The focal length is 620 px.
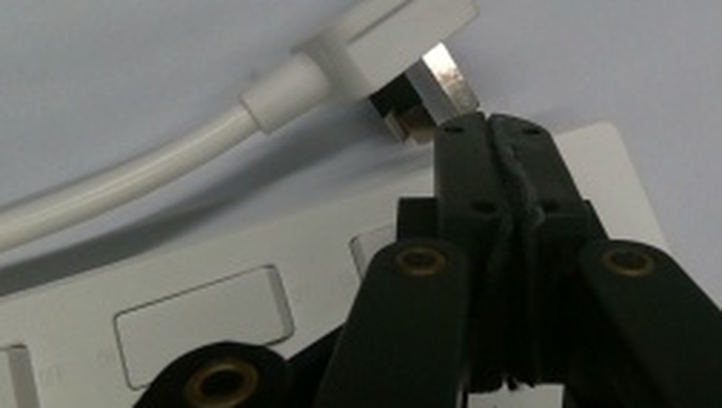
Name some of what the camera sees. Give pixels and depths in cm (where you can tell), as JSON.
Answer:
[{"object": "white plug", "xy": [389, 44], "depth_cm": 12.3}, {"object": "white cable", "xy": [55, 206]}]

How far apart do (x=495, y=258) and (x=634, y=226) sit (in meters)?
0.058

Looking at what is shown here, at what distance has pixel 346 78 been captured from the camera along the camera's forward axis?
0.126 meters

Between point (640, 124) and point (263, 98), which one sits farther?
point (640, 124)

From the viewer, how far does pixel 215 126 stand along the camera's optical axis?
132 mm

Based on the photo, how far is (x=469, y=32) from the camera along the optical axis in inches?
6.26

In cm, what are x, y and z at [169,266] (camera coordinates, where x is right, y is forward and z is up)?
(-3.5, 12.1, -1.1)

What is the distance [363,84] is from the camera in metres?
0.124

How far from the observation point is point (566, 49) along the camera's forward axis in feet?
0.520

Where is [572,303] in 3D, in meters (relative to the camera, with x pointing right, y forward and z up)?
(0.026, 0.075, -0.012)

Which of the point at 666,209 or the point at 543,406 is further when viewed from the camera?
the point at 666,209

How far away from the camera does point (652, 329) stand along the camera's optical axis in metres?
0.062

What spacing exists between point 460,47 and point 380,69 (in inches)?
1.69

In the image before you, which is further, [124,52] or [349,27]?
[124,52]

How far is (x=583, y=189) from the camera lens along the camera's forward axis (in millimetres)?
125

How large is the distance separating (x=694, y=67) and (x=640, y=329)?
125mm

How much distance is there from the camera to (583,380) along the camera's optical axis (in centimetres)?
7.5

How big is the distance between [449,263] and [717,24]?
13.9 cm
